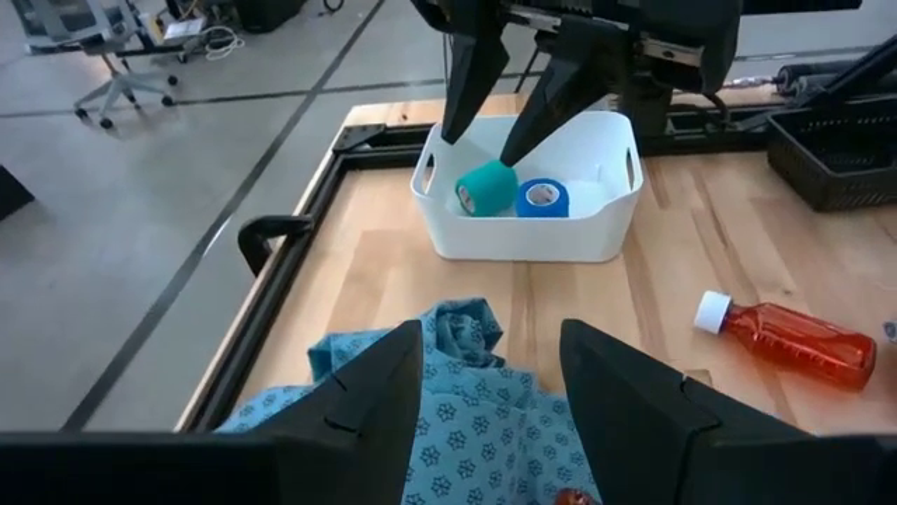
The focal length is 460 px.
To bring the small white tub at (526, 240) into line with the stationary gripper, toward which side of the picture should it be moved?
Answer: left
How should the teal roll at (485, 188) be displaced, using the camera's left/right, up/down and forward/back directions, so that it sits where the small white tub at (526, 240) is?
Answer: right 33 millimeters, down 52 millimeters, back 41 millimeters
